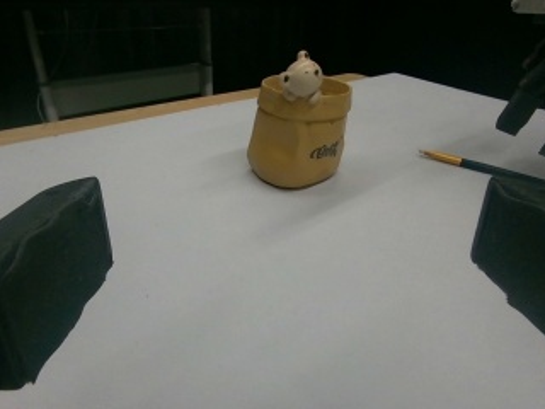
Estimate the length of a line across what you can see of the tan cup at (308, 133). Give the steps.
Actual size: about 7.5 cm
Opposite edges: (254, 124), (343, 139)
Apparent size = sqrt((343 - 254)^2 + (139 - 124)^2) = 90 px
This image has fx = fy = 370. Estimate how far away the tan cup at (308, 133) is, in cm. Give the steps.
Depth = focal length * actual size / apparent size = 370 * 7.5 / 90 = 30.8 cm
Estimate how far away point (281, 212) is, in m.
0.28
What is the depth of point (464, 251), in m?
0.25
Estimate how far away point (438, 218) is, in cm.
28.8
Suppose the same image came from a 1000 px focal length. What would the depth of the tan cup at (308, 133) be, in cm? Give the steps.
Depth = focal length * actual size / apparent size = 1000 * 7.5 / 90 = 83.3 cm
